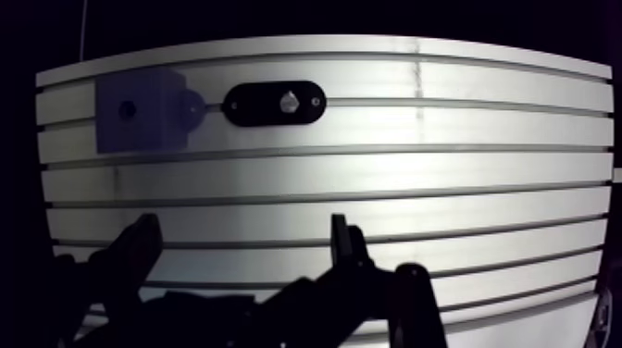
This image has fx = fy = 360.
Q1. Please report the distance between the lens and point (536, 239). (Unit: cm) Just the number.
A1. 39.3

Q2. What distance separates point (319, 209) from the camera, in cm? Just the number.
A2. 38.0

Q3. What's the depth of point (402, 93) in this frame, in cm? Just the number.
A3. 36.2

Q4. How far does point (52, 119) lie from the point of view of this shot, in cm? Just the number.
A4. 35.6

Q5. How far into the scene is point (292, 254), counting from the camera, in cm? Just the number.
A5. 38.6

